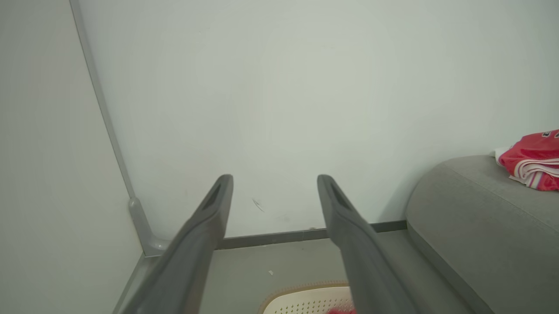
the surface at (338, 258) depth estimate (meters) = 0.714
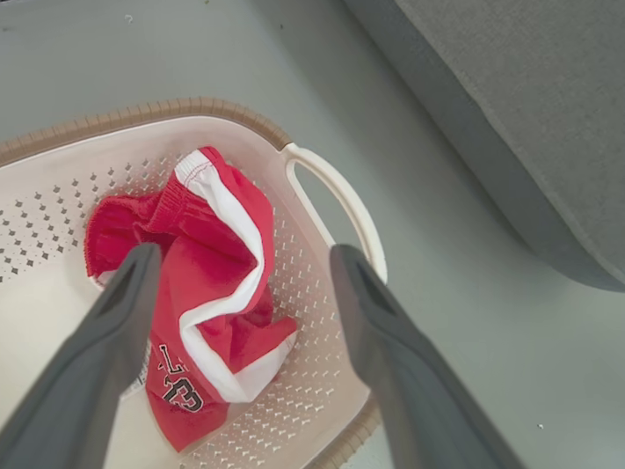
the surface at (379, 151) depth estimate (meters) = 0.523
